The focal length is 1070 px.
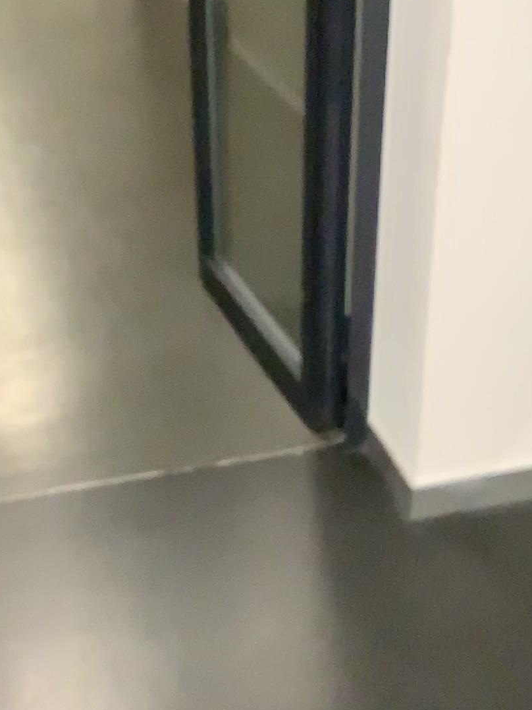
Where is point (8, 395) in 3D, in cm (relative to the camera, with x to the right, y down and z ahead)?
(-64, 10, 260)

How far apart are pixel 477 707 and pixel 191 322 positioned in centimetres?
148

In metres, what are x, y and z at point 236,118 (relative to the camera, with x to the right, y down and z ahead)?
(-0.12, -0.94, 4.28)

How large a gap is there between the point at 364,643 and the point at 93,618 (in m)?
0.49

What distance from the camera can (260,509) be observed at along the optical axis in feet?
7.27

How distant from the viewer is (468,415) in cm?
211

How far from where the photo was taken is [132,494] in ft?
7.43

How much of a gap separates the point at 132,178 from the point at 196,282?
3.18 feet

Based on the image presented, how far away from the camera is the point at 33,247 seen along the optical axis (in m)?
3.42

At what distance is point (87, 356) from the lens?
2779mm

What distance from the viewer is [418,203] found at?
190 cm

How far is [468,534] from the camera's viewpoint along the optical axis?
2.14 meters

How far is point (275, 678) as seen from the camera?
181 centimetres

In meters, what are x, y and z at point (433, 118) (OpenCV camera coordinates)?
(0.28, -0.39, 1.81)

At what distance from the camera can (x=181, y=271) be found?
10.6 feet
